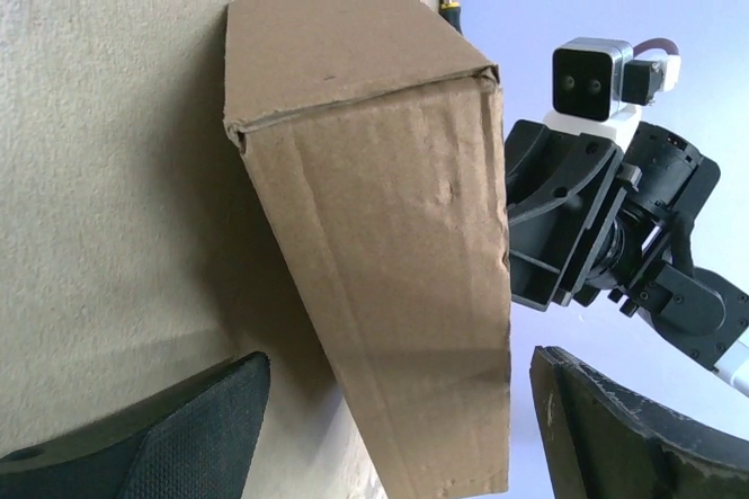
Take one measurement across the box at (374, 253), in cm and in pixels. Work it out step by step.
Physical size ≈ 5.2 cm
Opposite edges: (284, 257), (507, 248)
Apparent size = √((507 - 284)² + (257 - 248)²) = 223 px
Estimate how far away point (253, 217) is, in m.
0.166
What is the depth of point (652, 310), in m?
0.343
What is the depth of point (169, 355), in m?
0.128
